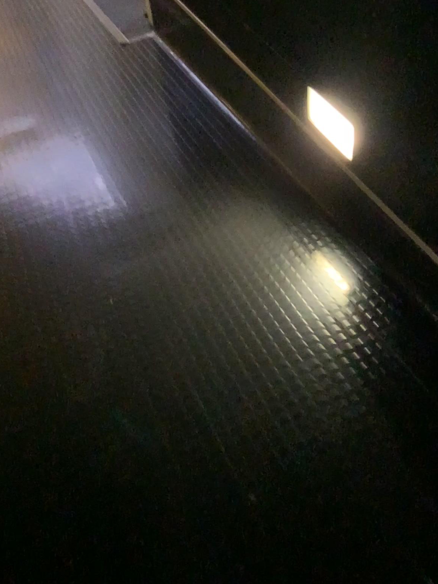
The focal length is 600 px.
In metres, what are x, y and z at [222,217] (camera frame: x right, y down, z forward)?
(0.01, -0.25, 2.02)

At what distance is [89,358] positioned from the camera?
1.65 metres

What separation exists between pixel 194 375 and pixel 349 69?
34.5 inches

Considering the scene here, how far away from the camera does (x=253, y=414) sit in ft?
4.78

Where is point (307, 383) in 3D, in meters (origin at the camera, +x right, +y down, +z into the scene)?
(0.22, 0.23, 1.50)

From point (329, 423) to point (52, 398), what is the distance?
0.71 m

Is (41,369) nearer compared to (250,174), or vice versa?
(41,369)

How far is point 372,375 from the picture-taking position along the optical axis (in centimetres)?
149

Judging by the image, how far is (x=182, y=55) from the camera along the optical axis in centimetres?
283

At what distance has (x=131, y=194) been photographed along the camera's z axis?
219 cm

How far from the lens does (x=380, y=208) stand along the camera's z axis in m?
1.62

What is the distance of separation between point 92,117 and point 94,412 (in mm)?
1559

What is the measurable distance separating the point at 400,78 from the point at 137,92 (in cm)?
169

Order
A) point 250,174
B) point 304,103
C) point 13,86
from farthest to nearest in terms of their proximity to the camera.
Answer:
point 13,86
point 250,174
point 304,103

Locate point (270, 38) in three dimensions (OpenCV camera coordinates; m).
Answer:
(0.16, -0.80, 1.87)

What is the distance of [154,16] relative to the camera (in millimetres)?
3083

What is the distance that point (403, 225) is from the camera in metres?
1.55

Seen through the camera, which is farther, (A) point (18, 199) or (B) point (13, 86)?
(B) point (13, 86)

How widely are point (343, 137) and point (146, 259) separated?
71 cm

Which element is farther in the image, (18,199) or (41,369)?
(18,199)

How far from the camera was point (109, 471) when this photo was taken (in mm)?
1411

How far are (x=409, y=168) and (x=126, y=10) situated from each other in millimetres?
3063

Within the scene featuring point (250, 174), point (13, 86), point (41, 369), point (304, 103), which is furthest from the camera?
point (13, 86)
